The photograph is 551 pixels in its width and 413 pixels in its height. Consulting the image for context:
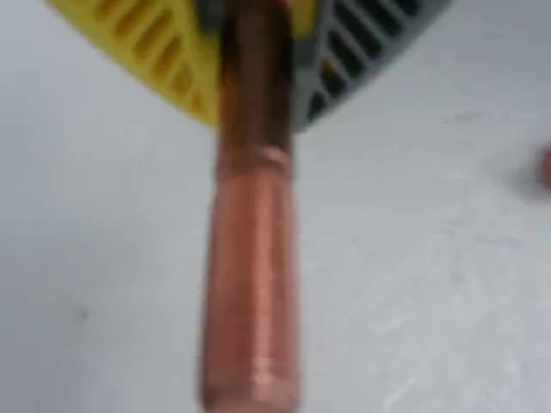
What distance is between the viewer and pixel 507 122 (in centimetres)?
20.0

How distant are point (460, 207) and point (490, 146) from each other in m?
0.035

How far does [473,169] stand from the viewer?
0.670 feet

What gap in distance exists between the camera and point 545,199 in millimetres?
215

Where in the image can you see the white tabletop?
[448, 285]

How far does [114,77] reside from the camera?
0.541 feet

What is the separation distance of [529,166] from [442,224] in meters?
0.056

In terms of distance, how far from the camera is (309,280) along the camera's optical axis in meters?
0.208

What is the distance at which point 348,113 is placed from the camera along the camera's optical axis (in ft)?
0.609

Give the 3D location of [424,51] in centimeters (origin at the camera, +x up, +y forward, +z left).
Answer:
(7.3, 18.3, -7.0)

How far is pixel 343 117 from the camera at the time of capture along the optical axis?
18.6cm

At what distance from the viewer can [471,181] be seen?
20.6 centimetres

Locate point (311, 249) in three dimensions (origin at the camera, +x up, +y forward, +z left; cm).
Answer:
(-2.3, 20.3, -1.9)
